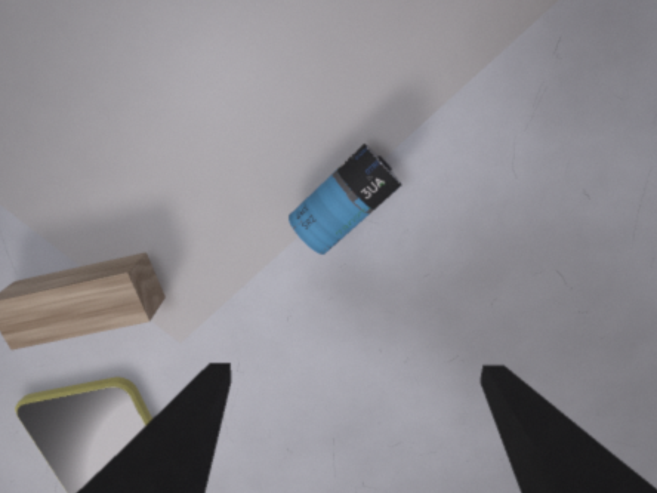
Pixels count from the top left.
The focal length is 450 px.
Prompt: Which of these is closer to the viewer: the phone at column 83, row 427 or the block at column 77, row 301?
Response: the block

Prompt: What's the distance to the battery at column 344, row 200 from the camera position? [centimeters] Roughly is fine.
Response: 20 centimeters

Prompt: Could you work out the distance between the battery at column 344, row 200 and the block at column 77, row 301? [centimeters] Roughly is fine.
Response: 14 centimeters

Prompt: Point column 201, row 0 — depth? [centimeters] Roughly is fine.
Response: 19 centimeters

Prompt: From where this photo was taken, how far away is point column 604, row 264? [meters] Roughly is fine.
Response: 0.24 meters

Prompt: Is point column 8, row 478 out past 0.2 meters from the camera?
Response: yep

